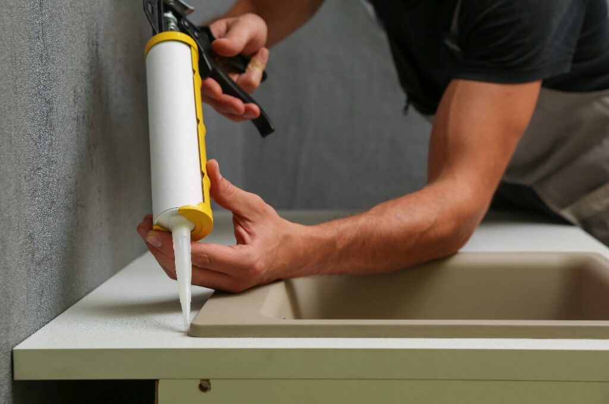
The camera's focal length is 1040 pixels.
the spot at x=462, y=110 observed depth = 1.27 m
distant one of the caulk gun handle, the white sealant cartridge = the caulk gun handle
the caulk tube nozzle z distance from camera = 0.97 m
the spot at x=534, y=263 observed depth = 1.26 m
